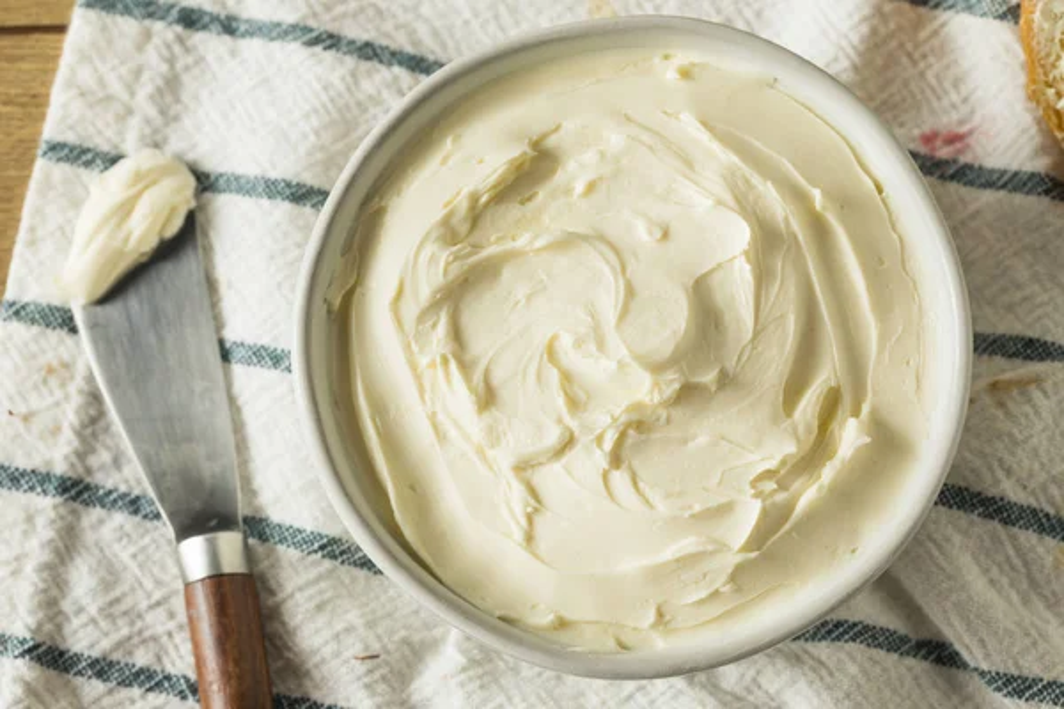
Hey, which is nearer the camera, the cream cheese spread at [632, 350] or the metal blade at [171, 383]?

the cream cheese spread

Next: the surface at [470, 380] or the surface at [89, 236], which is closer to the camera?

the surface at [470, 380]

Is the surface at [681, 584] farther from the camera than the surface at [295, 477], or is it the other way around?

the surface at [295, 477]

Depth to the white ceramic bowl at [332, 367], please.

337 mm

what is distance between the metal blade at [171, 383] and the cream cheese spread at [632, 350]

113 mm

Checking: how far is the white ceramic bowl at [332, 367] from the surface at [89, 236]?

79 mm

